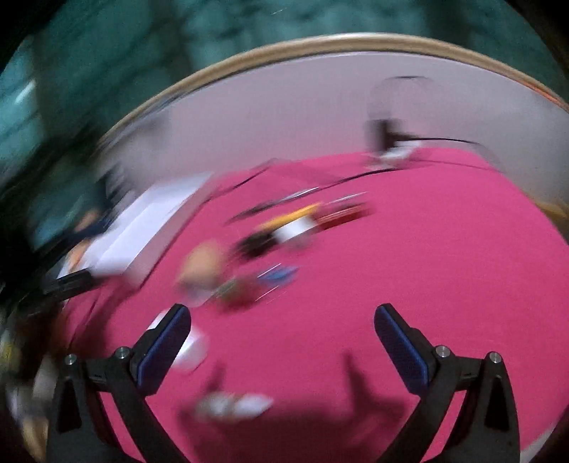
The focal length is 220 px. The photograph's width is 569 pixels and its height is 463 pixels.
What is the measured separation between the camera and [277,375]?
0.17 metres

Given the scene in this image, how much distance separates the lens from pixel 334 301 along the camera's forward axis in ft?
0.70

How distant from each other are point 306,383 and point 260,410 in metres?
0.05

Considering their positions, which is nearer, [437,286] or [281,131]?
[437,286]

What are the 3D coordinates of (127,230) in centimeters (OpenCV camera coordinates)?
(-40.8, -2.6, 47.4)

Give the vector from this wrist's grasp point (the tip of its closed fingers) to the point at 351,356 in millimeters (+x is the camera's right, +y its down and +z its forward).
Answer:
(59, 65, 37)

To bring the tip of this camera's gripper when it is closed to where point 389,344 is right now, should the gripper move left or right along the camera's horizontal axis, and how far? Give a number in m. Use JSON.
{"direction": "right", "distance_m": 0.050}

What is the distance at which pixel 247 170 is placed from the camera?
21.79 inches

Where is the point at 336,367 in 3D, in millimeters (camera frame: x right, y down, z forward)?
(47, 109, 162)

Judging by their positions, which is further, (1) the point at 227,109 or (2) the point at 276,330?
(1) the point at 227,109

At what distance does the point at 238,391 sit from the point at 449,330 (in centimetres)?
20.4

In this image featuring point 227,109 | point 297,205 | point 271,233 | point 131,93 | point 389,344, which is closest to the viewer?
point 389,344

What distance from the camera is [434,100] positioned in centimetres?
35.3

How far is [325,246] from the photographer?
0.28 meters

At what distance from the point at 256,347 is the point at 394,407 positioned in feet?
0.46

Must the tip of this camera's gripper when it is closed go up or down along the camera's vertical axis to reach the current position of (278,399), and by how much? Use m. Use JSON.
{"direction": "down", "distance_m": 0.098}

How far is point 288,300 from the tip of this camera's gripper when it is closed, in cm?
10.5

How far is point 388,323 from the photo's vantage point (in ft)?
0.29

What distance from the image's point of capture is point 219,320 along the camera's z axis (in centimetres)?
23.0

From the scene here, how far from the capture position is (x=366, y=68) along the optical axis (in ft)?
1.14

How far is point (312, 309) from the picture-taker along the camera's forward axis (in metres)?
0.21

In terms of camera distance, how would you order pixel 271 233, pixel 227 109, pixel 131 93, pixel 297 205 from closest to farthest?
pixel 271 233 < pixel 297 205 < pixel 227 109 < pixel 131 93

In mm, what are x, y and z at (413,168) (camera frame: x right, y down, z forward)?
(265, -145, 372)

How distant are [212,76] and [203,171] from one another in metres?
0.27

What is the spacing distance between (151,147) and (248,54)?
37.8cm

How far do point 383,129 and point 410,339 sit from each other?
398 millimetres
